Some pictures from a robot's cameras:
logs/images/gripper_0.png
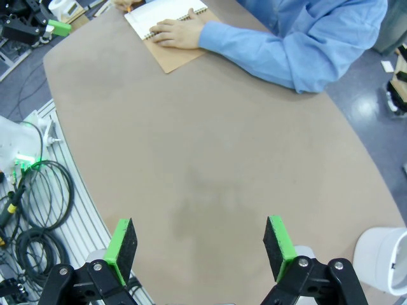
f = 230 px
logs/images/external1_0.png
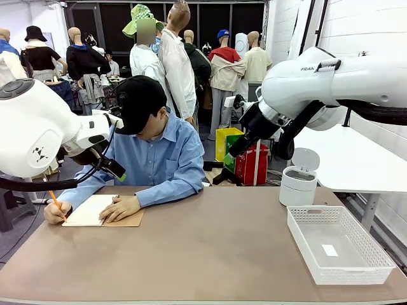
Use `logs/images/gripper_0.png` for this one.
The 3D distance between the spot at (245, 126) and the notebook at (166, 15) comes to 16 inches.
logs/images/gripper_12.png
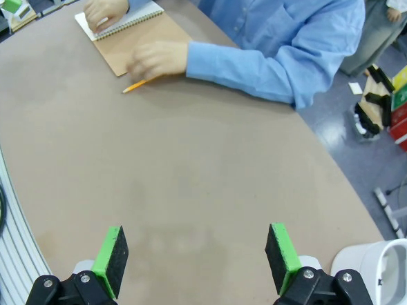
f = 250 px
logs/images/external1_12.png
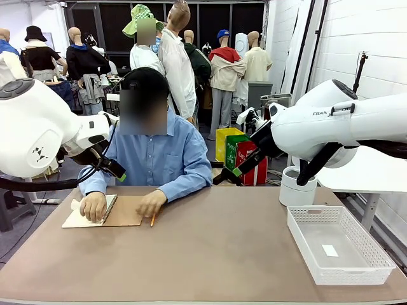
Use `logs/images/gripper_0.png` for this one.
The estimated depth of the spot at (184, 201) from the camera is 18 inches.
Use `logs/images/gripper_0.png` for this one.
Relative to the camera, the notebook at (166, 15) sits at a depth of 22 inches.
